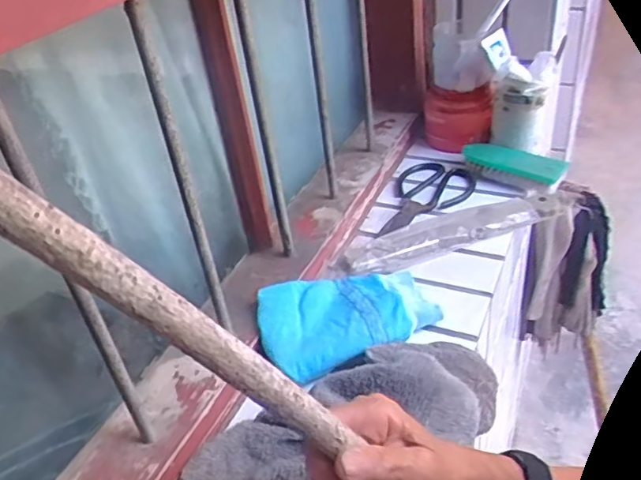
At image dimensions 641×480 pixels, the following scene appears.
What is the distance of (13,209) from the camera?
0.189 meters

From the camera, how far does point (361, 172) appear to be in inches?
32.04

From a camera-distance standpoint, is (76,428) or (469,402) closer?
(469,402)

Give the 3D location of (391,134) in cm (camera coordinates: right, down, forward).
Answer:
(10.9, -16.2, 89.6)

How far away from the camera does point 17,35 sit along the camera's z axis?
28.6 cm

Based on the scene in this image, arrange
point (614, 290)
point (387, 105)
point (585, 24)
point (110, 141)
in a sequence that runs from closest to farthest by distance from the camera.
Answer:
point (110, 141)
point (387, 105)
point (585, 24)
point (614, 290)

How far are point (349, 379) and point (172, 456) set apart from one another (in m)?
0.156

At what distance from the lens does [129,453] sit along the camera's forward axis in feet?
1.554

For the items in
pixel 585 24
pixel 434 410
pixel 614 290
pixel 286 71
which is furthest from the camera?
pixel 614 290

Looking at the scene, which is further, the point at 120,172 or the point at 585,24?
the point at 585,24

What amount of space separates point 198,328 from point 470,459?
0.216 m

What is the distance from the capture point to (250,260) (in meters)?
0.672

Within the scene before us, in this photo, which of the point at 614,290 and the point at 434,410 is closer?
the point at 434,410

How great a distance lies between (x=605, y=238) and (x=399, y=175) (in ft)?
1.494

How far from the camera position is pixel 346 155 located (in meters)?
0.849

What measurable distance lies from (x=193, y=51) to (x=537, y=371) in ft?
5.959

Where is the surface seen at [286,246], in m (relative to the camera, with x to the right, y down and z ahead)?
(-0.039, 0.008, 0.664)

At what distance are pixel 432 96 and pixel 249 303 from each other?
459mm

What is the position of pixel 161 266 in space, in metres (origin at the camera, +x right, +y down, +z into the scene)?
(-0.178, 0.030, 0.652)

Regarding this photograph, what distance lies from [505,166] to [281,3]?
0.364 metres

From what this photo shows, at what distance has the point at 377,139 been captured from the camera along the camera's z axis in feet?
2.917

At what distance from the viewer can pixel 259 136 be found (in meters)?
0.589

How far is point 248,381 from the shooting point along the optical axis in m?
0.258
